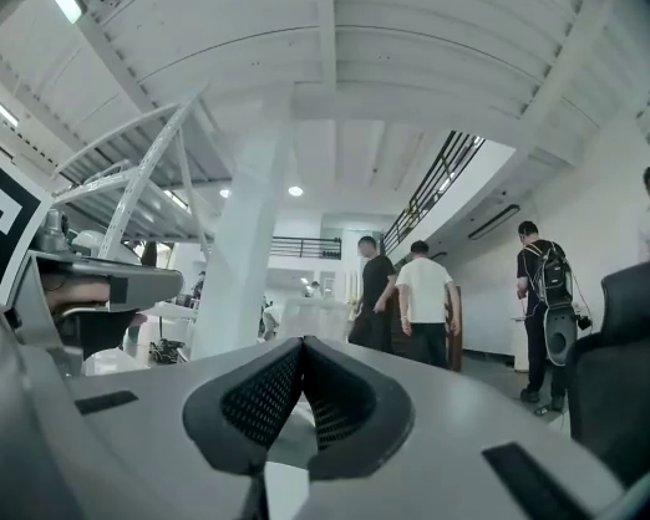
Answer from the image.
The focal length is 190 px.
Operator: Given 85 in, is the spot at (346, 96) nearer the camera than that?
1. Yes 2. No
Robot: 1
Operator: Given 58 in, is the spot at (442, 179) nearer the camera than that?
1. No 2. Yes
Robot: 1
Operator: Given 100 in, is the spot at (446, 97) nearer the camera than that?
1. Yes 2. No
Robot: 1
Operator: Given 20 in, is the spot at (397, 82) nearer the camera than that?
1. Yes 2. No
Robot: 2
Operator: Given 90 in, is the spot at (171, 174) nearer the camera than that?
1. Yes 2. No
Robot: 1
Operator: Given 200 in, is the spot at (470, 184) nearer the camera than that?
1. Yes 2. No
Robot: 1
